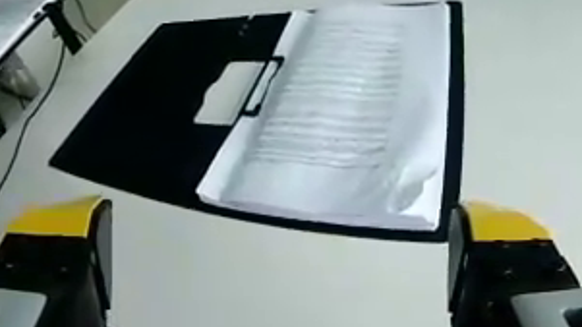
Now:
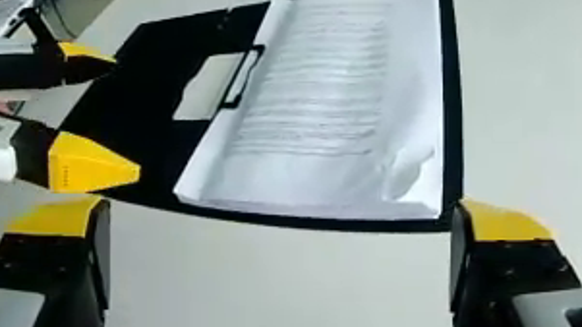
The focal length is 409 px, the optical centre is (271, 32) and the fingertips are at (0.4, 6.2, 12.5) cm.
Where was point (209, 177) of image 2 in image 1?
[230, 180]
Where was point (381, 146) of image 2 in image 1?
[389, 161]
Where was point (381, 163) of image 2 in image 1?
[388, 178]
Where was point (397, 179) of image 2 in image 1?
[402, 194]
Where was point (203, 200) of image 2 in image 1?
[224, 201]
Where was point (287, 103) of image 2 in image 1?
[303, 116]
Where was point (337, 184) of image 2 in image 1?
[348, 194]
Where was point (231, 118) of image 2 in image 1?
[251, 126]
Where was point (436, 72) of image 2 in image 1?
[442, 95]
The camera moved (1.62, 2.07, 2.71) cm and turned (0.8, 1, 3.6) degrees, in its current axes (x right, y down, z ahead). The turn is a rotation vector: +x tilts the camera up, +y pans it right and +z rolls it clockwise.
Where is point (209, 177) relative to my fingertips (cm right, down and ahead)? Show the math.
Match in image 1: (230, 180)
Lens distortion: small
With the camera's turn undone = (230, 180) rotated by (-0.8, -1, -3.6) degrees = (232, 189)
Shift in x = 232 − 209 = 23 px
Pixels from centre = 232 − 271 = -39 px
Depth = (focal length × move right − pixels from centre × move ahead) / shift = (409 × 1.62 − (-39) × 2.71) / 23 = (662.58 − (-105.69)) / 23 = 768.27 / 23 = 33.4 cm
Right of the camera ≈ -5.4 cm
Down from the camera ≈ 12.5 cm
From the fingertips = (right, down, depth) − fingertips = (-5.4, 12.5, 33.4) − (0.4, 6.2, 12.5) = (-5.8, 6.3, 20.9) cm
Between the fingers? no
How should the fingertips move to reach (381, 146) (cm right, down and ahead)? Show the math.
Match in image 1: (389, 161)
Lens distortion: too large to triangulate
Estimated depth ≈ 28.8 cm
Right of the camera ≈ 8.2 cm
Down from the camera ≈ 8.4 cm
From the fingertips = (right, down, depth) − fingertips = (8.2, 8.4, 28.8) − (0.4, 6.2, 12.5) = (7.8, 2.2, 16.3) cm
Between the fingers? no
